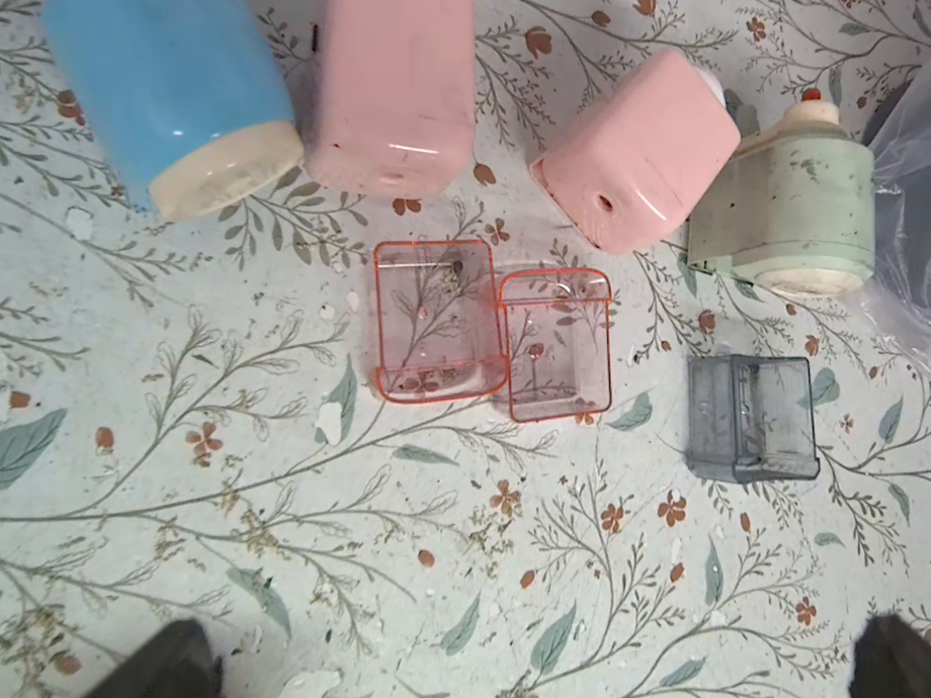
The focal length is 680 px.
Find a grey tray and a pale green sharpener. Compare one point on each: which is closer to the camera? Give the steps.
Grey tray: pixel (750, 417), depth ~ 34.5 cm
Pale green sharpener: pixel (785, 204), depth ~ 30.3 cm
Compare the depths: 30.3 < 34.5
Answer: pale green sharpener
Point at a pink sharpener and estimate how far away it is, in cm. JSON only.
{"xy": [391, 79], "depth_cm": 22.2}
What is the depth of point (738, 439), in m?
0.337
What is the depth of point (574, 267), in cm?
32.8
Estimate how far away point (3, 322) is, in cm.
23.6
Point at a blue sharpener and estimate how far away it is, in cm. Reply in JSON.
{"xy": [170, 73], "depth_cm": 19.0}
